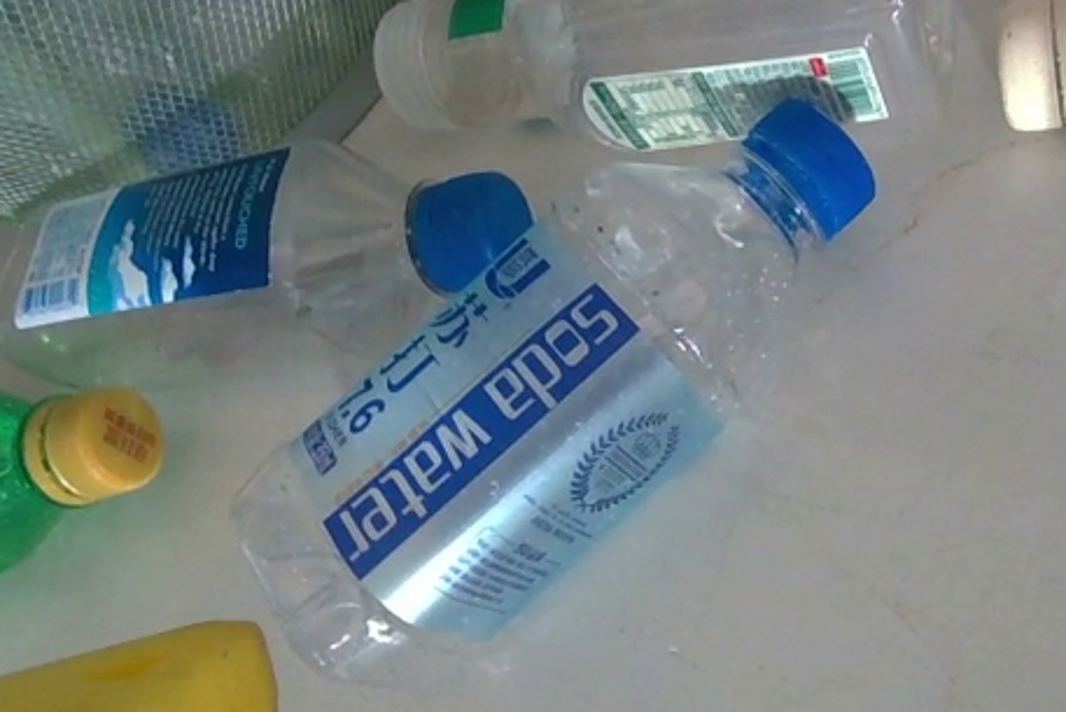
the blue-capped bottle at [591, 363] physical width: 2.4 inches
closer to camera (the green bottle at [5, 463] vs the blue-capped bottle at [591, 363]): The blue-capped bottle
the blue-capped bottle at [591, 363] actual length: 6.2 inches
